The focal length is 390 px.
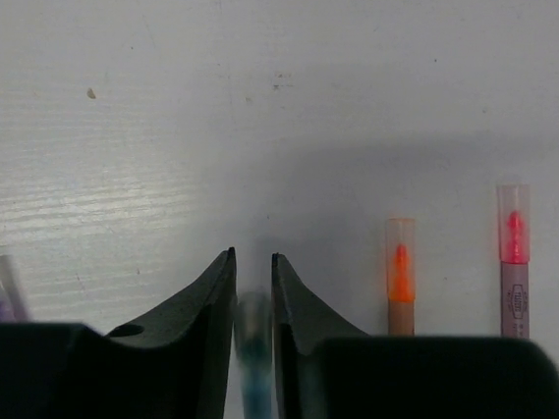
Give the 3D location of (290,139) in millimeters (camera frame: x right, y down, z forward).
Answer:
(5, -31, 175)

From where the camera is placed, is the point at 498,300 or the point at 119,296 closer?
the point at 119,296

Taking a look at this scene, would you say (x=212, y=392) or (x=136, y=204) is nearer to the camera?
(x=212, y=392)

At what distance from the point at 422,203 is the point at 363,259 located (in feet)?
0.130

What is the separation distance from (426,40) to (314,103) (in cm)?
6.3

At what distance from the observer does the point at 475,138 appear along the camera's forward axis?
18.9 centimetres

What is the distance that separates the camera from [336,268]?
0.591 ft

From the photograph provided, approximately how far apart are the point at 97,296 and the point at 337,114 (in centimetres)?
13.4

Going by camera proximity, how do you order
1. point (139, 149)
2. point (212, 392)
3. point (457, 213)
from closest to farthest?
point (212, 392)
point (139, 149)
point (457, 213)

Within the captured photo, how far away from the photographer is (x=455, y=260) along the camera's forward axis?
189 millimetres

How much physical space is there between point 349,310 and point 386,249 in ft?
0.111

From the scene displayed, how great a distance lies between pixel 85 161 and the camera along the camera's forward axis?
0.161 meters

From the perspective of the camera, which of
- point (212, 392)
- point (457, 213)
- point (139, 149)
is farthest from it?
point (457, 213)

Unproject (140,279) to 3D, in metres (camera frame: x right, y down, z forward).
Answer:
(-0.061, 0.031, 0.166)

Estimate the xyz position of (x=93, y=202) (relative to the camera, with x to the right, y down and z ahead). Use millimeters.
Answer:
(-79, -3, 162)

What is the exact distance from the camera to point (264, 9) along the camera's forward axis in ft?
0.561

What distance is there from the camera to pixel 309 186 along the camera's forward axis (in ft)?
0.580

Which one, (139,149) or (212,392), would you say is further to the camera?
(139,149)

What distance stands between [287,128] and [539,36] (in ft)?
0.445

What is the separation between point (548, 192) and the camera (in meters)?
0.196

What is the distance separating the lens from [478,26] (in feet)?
0.615

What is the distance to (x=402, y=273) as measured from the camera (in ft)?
0.600

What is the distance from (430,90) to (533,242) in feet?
0.308
